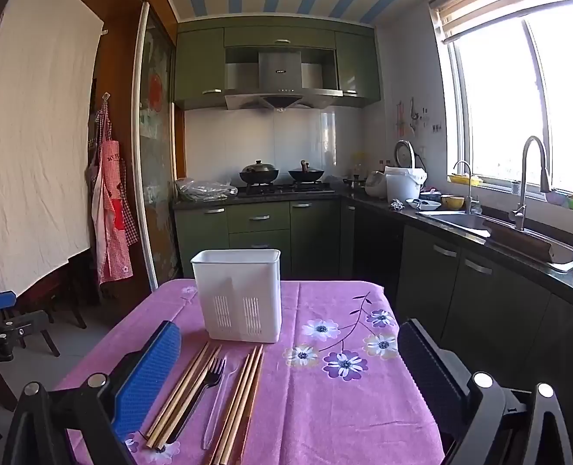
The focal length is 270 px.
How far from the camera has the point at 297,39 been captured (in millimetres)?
1825

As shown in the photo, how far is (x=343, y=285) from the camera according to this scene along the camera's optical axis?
66.2 centimetres

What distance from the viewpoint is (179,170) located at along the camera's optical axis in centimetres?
215.0

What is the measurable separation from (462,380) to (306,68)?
2753mm

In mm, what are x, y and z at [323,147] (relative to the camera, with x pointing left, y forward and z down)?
(-360, 2481, -827)

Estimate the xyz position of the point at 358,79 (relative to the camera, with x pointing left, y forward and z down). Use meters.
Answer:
(-0.616, 1.986, -1.339)

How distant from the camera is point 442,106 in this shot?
142.4cm

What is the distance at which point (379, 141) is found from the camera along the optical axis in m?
2.222

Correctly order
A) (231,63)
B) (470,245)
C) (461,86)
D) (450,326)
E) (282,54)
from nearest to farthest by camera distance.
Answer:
(470,245), (450,326), (461,86), (282,54), (231,63)

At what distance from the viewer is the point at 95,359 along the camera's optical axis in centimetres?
36.3

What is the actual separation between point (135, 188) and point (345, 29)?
2151 millimetres

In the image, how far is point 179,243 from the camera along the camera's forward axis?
193.6cm

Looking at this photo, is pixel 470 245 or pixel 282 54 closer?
pixel 470 245

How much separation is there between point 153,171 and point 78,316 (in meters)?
1.284

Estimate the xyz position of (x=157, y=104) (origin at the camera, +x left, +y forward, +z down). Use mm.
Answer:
(891, 1556, -913)

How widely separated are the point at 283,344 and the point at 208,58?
219.0 centimetres

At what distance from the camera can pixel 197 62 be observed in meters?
1.764

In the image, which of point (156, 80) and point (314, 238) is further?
point (314, 238)

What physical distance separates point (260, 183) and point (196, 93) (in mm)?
929

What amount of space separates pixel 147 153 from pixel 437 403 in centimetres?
171.2

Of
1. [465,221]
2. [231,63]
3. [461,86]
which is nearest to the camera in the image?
[465,221]

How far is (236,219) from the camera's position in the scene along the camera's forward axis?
1964 millimetres

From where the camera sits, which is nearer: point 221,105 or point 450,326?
point 450,326
